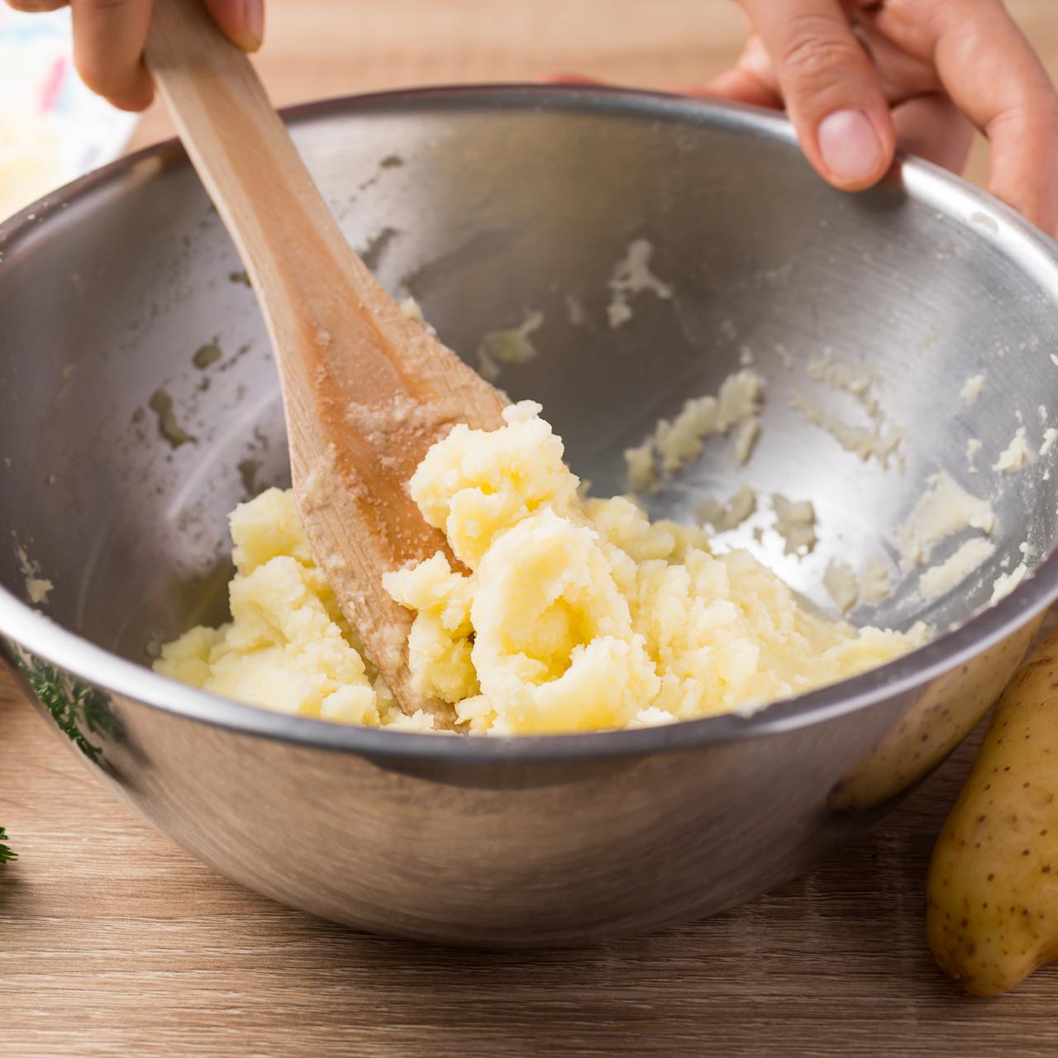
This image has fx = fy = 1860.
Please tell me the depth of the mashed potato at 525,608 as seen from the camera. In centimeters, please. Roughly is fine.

roughly 38 centimetres

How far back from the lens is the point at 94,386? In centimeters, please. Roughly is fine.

roughly 44 centimetres

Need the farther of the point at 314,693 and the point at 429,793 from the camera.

the point at 314,693

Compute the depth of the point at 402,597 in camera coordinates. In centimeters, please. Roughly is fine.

roughly 40 centimetres

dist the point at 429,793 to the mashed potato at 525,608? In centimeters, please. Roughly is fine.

roughly 7 centimetres

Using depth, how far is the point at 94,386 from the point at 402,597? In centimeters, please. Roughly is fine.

roughly 10 centimetres

